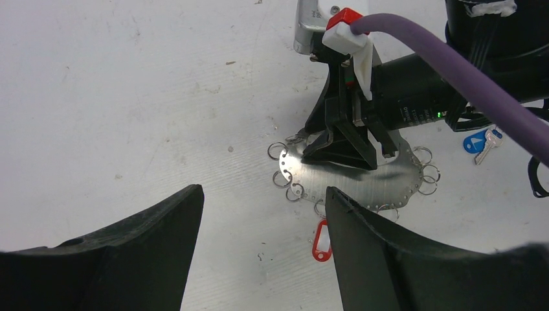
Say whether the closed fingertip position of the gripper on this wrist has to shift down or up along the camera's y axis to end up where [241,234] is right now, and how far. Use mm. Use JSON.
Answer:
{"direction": "down", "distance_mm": 70}

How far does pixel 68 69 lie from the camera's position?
347 millimetres

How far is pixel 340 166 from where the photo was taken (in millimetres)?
337

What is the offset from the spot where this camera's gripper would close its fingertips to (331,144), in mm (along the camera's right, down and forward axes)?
(62, -31, 121)

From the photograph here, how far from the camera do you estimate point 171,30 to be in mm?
358

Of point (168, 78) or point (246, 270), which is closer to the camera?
point (246, 270)

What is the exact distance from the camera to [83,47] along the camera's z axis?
1.154ft

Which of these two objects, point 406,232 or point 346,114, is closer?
point 406,232

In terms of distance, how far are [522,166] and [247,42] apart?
377mm

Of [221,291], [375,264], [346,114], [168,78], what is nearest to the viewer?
[375,264]

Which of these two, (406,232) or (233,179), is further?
(233,179)

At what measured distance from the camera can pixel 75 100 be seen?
13.46 inches

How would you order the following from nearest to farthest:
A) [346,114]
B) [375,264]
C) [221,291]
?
[375,264]
[346,114]
[221,291]

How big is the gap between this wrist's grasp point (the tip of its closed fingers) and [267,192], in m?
0.18

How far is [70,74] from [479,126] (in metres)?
0.44

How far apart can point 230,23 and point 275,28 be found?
0.06 meters

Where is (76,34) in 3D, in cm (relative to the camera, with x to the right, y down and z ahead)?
(-25.1, -15.9, 35.4)

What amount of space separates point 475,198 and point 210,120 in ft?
1.10

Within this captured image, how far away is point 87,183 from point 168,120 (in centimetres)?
11.9

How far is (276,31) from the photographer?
361mm

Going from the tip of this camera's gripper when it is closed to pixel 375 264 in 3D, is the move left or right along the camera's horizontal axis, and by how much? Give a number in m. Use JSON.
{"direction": "right", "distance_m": 0.033}

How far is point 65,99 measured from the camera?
1.121ft

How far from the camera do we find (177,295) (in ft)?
0.37

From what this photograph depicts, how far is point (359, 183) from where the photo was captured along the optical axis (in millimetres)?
334

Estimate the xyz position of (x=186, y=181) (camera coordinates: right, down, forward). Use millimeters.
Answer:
(-103, 26, 331)

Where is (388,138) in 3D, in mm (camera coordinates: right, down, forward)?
(95, -17, 230)

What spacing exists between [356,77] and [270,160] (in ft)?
0.55
